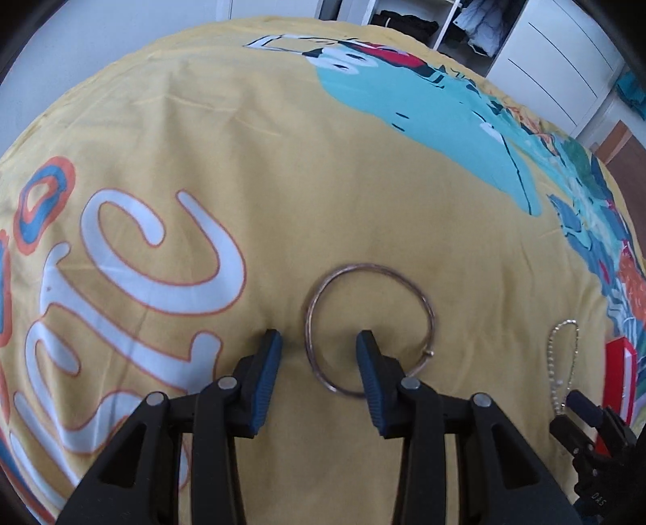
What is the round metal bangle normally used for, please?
Wearing around the wrist
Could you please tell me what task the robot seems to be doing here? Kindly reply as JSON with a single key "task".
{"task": "picking up jewelry from a bed"}
Check which of pixel (480, 353) and pixel (363, 416) is farther from the camera.
Pixel (480, 353)
camera to pixel (265, 187) distance pls
12.6 centimetres
I'd like to know how much farther pixel (409, 88) is than the yellow printed bedspread @ (282, 161) from where the camera is.
11.0 centimetres
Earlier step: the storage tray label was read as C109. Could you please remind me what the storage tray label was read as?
C109
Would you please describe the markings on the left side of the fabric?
It has curly, pale letter-like shapes outlined in orange-red.
